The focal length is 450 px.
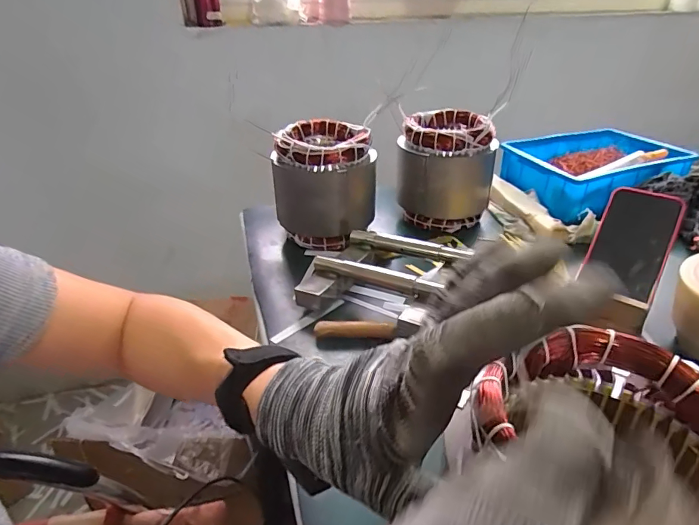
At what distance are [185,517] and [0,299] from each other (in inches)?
17.15

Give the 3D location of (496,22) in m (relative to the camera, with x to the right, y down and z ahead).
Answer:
(0.375, -0.610, 1.137)

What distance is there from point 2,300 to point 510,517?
301 mm

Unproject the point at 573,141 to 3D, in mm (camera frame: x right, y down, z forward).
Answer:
(447, -242, 891)

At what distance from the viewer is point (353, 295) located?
585 millimetres

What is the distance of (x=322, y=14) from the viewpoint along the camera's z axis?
1.06m

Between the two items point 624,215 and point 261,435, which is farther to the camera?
point 624,215

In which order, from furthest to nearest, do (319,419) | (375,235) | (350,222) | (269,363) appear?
(350,222) → (375,235) → (269,363) → (319,419)

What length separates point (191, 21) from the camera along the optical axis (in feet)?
3.41

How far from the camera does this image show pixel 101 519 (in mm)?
585

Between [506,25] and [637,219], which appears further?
[506,25]

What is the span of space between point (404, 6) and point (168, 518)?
1.21 m

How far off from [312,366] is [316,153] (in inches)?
15.91

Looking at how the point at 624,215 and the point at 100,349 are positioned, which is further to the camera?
the point at 624,215

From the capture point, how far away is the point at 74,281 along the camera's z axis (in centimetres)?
35.4

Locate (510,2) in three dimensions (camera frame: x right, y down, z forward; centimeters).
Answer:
(43.7, -70.6, 121.4)

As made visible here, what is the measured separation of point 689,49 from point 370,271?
4.159 ft

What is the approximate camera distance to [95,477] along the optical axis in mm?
544

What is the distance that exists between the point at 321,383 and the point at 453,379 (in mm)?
92

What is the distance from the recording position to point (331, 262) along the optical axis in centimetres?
56.3

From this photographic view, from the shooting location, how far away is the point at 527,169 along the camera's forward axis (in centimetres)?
78.5

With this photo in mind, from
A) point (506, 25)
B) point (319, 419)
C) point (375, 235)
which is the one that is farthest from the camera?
point (506, 25)

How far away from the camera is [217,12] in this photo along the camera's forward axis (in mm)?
996
